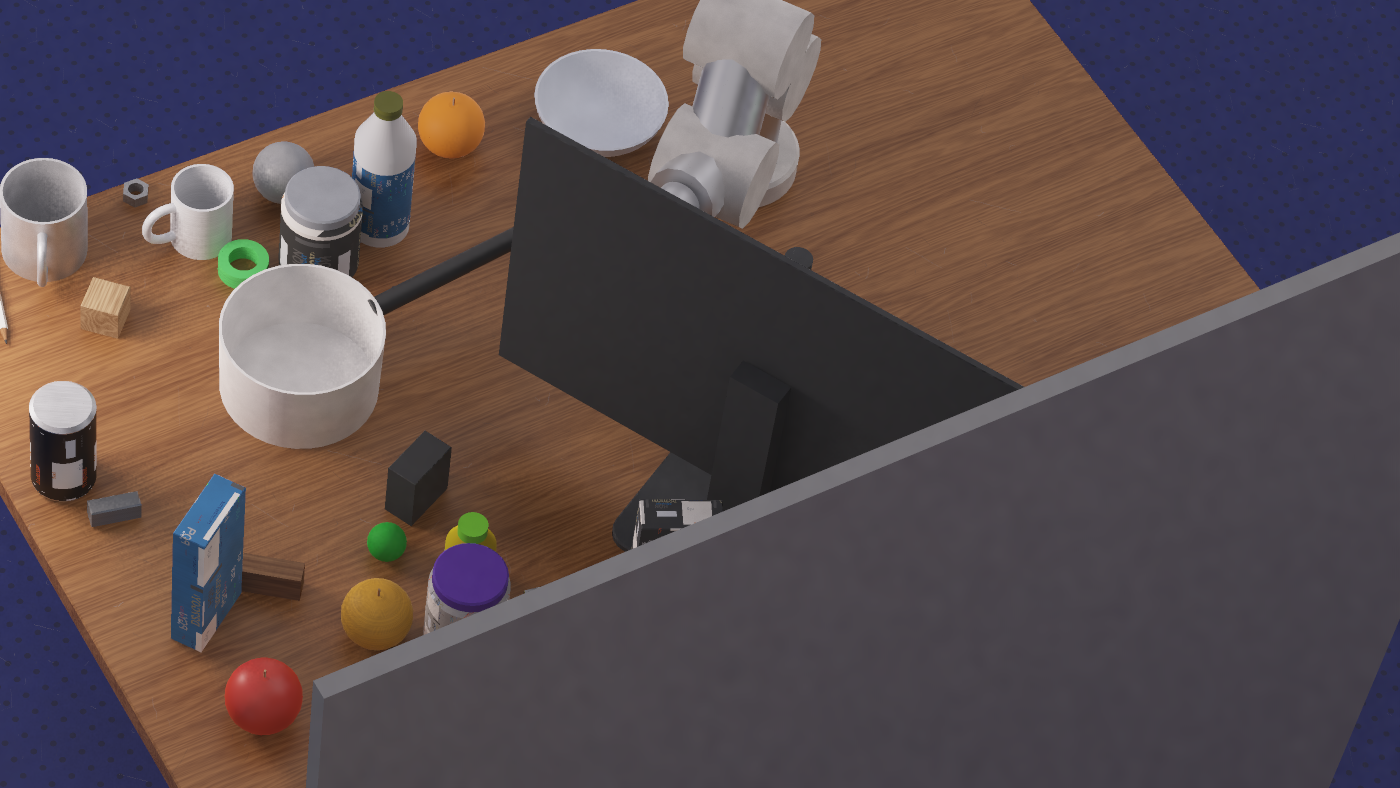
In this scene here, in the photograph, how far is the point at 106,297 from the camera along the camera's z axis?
14.646ft

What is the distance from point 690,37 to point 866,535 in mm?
777

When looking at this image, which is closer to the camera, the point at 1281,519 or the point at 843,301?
the point at 843,301

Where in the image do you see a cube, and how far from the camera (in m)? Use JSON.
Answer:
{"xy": [105, 307], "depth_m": 4.456}

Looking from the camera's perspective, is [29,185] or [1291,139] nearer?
[29,185]

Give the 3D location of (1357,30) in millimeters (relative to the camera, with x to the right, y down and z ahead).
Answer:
(888, -491, 5828)

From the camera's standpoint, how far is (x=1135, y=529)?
13.707 feet

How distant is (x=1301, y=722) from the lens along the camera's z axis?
4.78 m

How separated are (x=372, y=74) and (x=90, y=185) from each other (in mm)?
408

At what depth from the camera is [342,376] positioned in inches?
176.43

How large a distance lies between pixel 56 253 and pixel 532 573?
2.002 feet

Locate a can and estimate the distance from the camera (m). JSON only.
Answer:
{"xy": [63, 440], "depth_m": 4.266}

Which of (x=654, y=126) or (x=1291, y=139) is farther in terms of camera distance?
(x=1291, y=139)

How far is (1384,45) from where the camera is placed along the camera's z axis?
581.7 centimetres

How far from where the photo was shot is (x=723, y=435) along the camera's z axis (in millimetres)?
4256

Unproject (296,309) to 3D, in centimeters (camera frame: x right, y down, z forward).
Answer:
(-42.1, -8.8, 450.1)

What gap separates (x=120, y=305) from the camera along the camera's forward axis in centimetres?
446.0

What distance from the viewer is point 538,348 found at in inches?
172.36

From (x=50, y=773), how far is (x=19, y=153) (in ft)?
3.03
